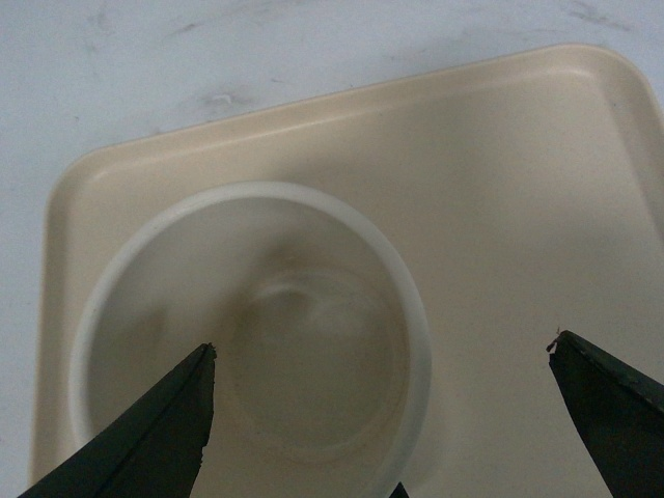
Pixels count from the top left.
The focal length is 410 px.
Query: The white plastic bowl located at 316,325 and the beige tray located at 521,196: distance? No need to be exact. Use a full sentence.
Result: The 3D distance between the white plastic bowl located at 316,325 and the beige tray located at 521,196 comes to 11 cm.
